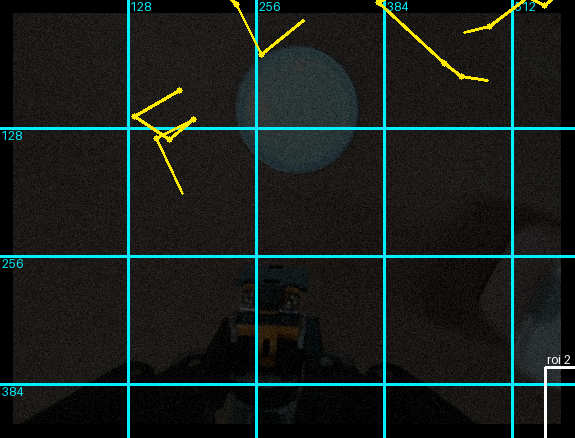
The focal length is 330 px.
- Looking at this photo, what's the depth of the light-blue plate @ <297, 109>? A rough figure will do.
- ~524mm
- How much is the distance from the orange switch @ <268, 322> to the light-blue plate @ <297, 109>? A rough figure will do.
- ~452mm
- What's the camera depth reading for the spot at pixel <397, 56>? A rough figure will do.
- ~512mm
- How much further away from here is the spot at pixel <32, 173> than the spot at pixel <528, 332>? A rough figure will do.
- ~85mm
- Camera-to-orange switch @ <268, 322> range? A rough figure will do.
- ~128mm
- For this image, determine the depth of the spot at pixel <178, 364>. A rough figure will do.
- ~115mm
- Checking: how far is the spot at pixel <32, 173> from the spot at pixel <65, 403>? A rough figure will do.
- ~589mm
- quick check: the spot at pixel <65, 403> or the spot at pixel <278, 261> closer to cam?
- the spot at pixel <65, 403>
